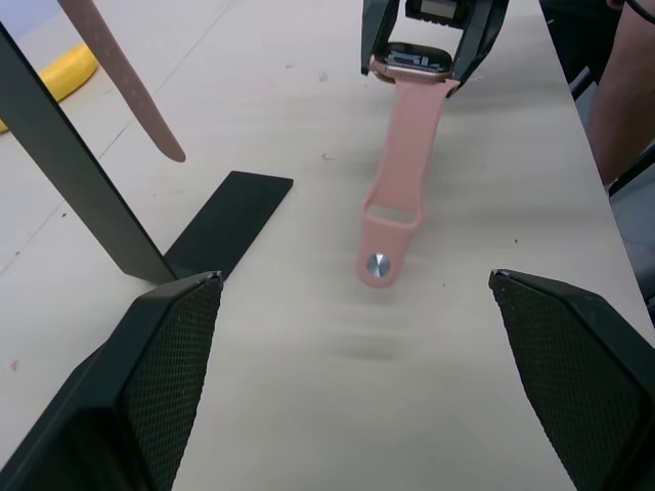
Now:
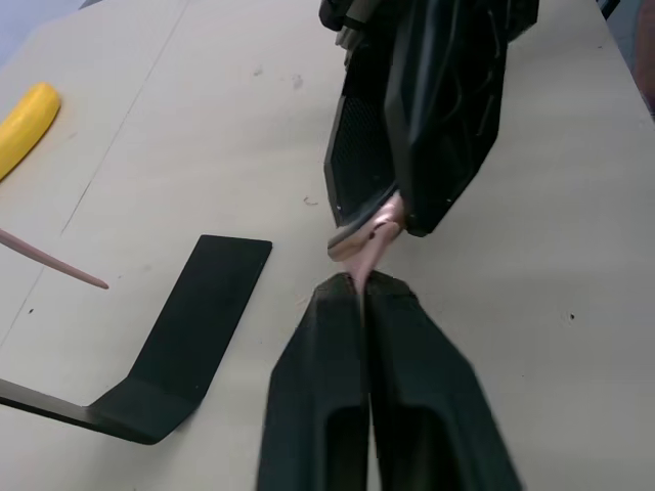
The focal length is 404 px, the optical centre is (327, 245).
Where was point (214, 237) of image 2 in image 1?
[242, 173]
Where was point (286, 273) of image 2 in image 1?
[303, 201]
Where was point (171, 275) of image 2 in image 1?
[202, 197]
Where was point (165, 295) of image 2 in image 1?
[196, 210]
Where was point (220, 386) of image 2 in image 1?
[243, 269]
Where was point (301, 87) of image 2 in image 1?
[326, 79]
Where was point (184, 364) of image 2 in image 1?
[213, 254]
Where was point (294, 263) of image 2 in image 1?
[310, 195]
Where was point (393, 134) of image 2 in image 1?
moved
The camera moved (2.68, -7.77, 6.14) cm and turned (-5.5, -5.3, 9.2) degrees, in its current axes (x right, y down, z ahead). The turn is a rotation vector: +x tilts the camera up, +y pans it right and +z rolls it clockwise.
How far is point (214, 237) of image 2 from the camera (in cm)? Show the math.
In image 1: (242, 173)
Lens distortion: small
Corrected for the turn = (242, 173) rotated by (5.5, 5.3, -9.2) degrees = (265, 146)
Shift in y = 146 - 237 = -91 px
Pixels from centre = 146 - 245 = -99 px
Depth = (focal length · move down - pixels from centre · move ahead) / shift = (404 · (-7.77) - (-99) · 6.14) / (-91) = (-3139.08 - (-607.86)) / (-91) = -2531.22 / (-91) = 27.8 cm
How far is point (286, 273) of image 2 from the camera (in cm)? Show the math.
In image 1: (303, 201)
Lens distortion: small
Corrected for the turn = (303, 201) rotated by (5.5, 5.3, -9.2) degrees = (330, 163)
Shift in y = 163 - 273 = -110 px
Pixels from centre = 163 - 245 = -82 px
Depth = (focal length · move down - pixels from centre · move ahead) / shift = (404 · (-7.77) - (-82) · 6.14) / (-110) = (-3139.08 - (-503.48)) / (-110) = -2635.6 / (-110) = 24.0 cm
